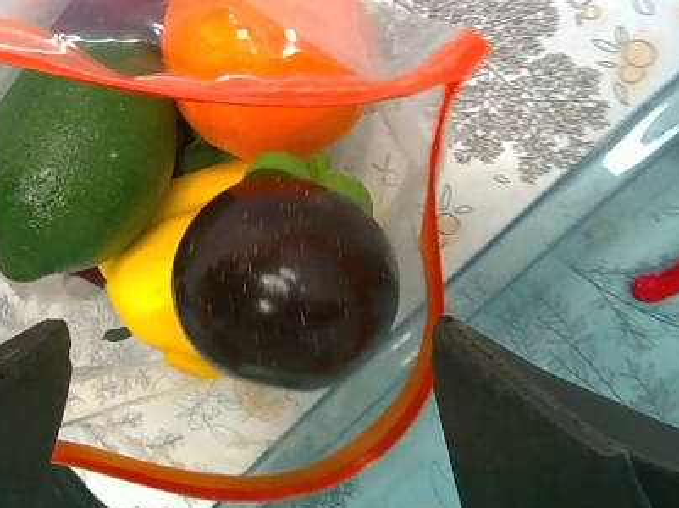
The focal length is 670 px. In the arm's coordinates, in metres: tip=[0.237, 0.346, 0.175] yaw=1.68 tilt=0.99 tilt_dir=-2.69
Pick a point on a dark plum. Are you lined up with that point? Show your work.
Dark plum: pixel (283, 268)
Going straight down, the gripper lands at: (294, 329)
Gap right in the picture ≈ -0.002 m
Gap up in the picture ≈ 0.015 m
Picture right, in the arm's axes = (cos(yaw), sin(yaw)) = (cos(1.68), sin(1.68)) = (-0.109, 0.994)
Picture up, in the arm's axes = (-sin(yaw), cos(yaw)) = (-0.994, -0.109)
Move = gap right · picture right + gap up · picture up = -0.002 · (-0.109, 0.994) + 0.015 · (-0.994, -0.109) = (-0.015, -0.004) m
New position = tip + move = (0.237, 0.346) + (-0.015, -0.004) = (0.222, 0.342) m
Length of the move = √((-0.015)² + (-0.004)²) = 0.016 m
Lined up (within 0.02 m)? 0.016 < 0.02, so yes
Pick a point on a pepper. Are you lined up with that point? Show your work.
Pepper: pixel (138, 273)
Going straight down, the gripper lands at: (294, 329)
Gap right in the picture ≈ -0.066 m
Gap up in the picture ≈ 0.014 m
Picture right, in the arm's axes = (cos(yaw), sin(yaw)) = (cos(1.68), sin(1.68)) = (-0.109, 0.994)
Picture up, in the arm's axes = (-sin(yaw), cos(yaw)) = (-0.994, -0.109)
Move = gap right · picture right + gap up · picture up = -0.066 · (-0.109, 0.994) + 0.014 · (-0.994, -0.109) = (-0.007, -0.067) m
New position = tip + move = (0.237, 0.346) + (-0.007, -0.067) = (0.230, 0.279) m
Length of the move = √((-0.007)² + (-0.067)²) = 0.067 m
Lined up (within 0.02 m)? 0.067 ≥ 0.02, so no
